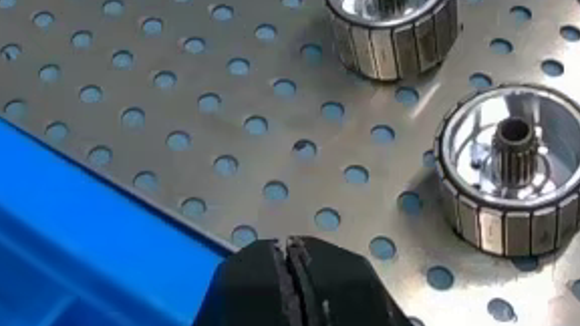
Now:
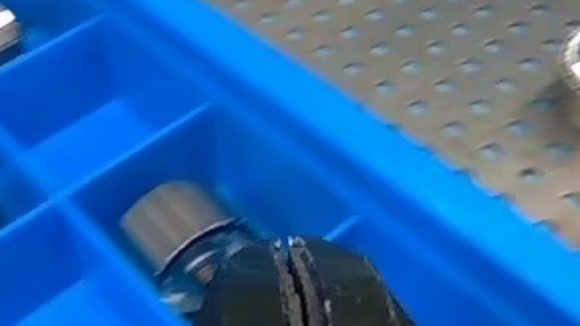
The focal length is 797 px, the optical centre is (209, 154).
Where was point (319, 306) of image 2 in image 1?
on the gripper
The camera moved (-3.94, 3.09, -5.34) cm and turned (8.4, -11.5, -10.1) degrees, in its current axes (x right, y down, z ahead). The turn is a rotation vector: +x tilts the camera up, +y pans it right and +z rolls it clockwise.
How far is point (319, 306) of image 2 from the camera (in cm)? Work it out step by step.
Match in image 1: it moves with the camera, so can't triangulate
Depth by eye ≈ 8.0 cm
